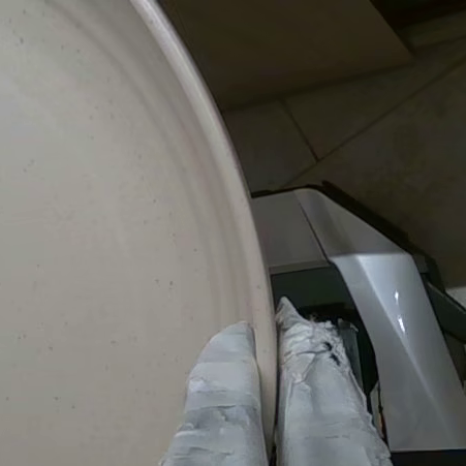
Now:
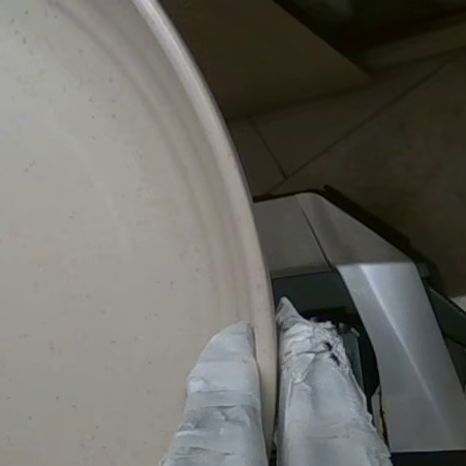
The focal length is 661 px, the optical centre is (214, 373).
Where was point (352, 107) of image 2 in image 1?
[389, 88]
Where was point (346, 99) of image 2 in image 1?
[383, 80]
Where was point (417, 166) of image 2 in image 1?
[456, 149]
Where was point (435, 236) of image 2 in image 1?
out of view
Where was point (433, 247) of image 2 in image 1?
out of view
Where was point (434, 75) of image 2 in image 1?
out of view
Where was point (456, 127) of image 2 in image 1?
out of view
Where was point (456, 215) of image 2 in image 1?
out of view
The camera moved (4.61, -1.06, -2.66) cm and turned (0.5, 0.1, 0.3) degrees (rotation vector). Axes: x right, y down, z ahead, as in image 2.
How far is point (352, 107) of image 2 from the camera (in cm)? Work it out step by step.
Same point in image 1: (389, 88)
Lens distortion: small
Without the rotation = (389, 88) rotated by (-0.5, -0.1, -0.3) degrees = (386, 94)
Disparity in x = 386 − 352 = 34 px
Pixels from centre = 386 − 214 = 172 px
Depth = (focal length × move right − pixels from centre × move ahead) / disparity = (661 × 4.61 − 172 × (-2.66)) / 34 = (3047.21 − (-457.52)) / 34 = 3504.73 / 34 = 103.1 cm
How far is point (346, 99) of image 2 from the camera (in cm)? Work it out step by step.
Same point in image 1: (383, 80)
Lens distortion: small
Without the rotation = (383, 80) rotated by (-0.5, -0.1, -0.3) degrees = (380, 86)
Disparity in x = 380 − 346 = 34 px
Pixels from centre = 380 − 214 = 166 px
Depth = (focal length × move right − pixels from centre × move ahead) / disparity = (661 × 4.61 − 166 × (-2.66)) / 34 = (3047.21 − (-441.56)) / 34 = 3488.77 / 34 = 102.6 cm
